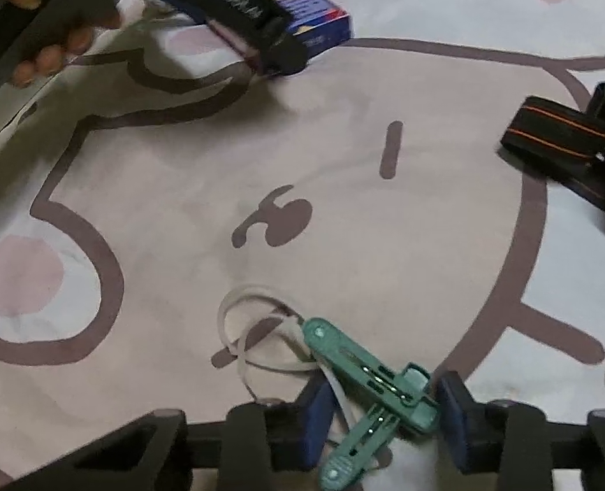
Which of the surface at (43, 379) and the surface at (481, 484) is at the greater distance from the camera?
surface at (43, 379)
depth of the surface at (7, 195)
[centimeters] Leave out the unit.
24.3
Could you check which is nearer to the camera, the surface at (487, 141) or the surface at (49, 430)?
surface at (49, 430)
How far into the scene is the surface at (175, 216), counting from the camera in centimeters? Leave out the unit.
21.2
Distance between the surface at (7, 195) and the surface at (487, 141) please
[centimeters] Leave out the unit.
26.4
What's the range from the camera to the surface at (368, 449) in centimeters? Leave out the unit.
13.2
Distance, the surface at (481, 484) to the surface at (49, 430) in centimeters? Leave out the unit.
16.9
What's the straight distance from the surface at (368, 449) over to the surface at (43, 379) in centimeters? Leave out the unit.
14.0
